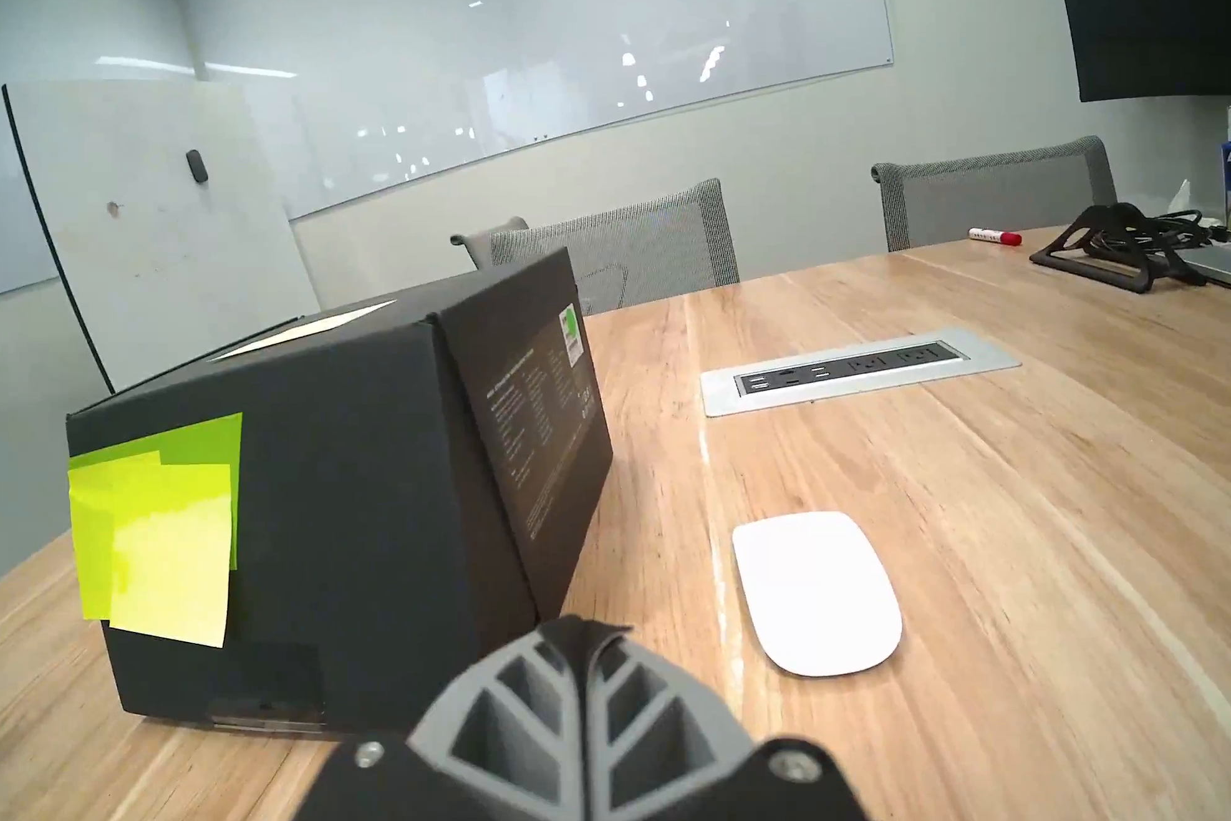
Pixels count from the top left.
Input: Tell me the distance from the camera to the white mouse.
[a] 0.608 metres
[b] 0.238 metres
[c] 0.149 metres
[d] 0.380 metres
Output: [b]
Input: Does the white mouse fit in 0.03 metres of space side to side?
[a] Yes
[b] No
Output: [b]
